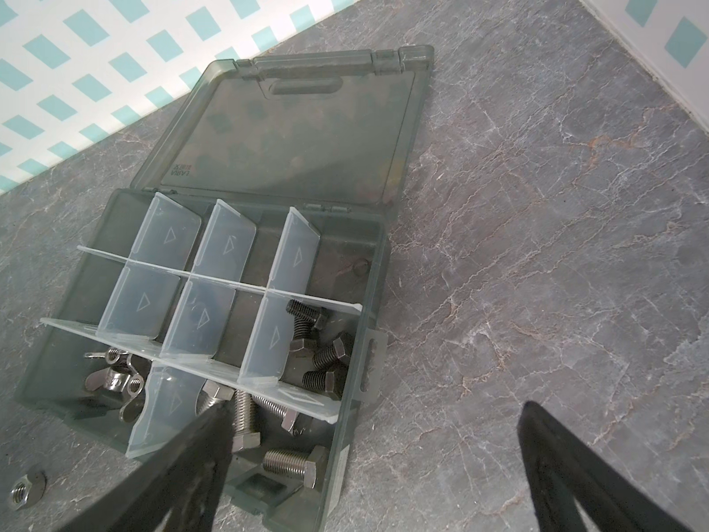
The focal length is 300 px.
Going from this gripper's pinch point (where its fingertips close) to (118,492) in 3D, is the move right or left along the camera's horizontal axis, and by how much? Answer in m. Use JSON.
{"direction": "left", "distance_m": 0.049}

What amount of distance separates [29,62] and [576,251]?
0.641 m

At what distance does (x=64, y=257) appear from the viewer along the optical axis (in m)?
0.400

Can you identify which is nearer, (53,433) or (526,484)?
(526,484)

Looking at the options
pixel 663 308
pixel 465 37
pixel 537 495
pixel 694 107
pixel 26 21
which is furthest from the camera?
pixel 26 21

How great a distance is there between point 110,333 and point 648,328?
0.413m

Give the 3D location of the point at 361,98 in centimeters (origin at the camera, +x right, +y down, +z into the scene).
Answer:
(0.9, -17.3, 32.1)

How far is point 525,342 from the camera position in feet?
0.691

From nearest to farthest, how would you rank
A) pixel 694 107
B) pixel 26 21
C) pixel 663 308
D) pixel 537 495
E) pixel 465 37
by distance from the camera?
pixel 537 495, pixel 663 308, pixel 694 107, pixel 465 37, pixel 26 21

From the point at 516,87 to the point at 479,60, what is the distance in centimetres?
5.1

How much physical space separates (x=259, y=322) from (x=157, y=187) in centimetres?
23.0

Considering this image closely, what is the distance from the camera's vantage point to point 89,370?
0.325 metres

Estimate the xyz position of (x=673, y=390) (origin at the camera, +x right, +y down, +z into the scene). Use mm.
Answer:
(203, 74, 177)

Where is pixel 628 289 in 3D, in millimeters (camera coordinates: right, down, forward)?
(196, 16, 199)

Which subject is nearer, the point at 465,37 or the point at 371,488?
the point at 371,488

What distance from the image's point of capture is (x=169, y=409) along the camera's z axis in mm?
246

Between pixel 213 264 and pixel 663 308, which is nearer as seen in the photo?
pixel 663 308

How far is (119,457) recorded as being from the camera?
29.1cm

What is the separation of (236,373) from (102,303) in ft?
0.634

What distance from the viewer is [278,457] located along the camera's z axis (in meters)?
0.228

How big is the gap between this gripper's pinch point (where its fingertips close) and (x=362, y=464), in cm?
15.6

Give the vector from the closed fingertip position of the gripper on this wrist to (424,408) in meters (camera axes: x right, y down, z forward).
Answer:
(0.047, 0.051, 0.124)

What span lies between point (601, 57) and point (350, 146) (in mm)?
246

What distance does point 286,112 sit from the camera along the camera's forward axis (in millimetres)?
350

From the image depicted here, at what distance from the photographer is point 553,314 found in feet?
0.688

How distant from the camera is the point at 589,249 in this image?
213 mm

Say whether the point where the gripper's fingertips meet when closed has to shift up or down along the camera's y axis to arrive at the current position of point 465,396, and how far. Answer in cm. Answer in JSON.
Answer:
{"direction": "down", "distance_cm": 4.1}
